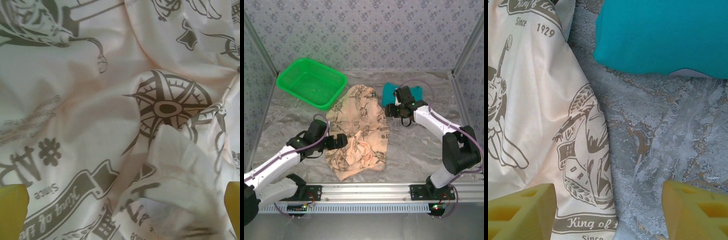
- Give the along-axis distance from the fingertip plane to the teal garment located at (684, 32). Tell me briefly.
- 3.9 inches ahead.
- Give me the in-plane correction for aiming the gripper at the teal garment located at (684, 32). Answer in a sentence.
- Move 2.3 inches to the right and 2.5 inches up.
